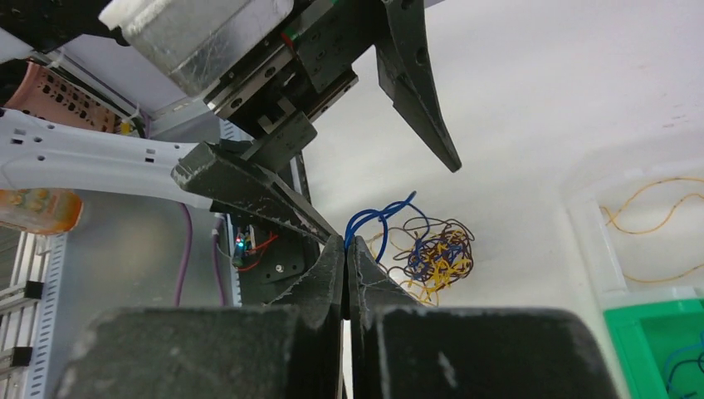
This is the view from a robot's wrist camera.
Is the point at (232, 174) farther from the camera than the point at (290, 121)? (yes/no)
no
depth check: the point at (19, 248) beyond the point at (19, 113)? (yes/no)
yes
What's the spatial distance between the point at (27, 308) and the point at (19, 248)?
0.138m
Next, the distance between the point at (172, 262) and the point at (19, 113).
0.294m
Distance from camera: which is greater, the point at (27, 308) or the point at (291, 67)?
the point at (27, 308)
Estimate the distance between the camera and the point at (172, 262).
0.559m
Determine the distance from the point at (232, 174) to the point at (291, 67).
0.060m
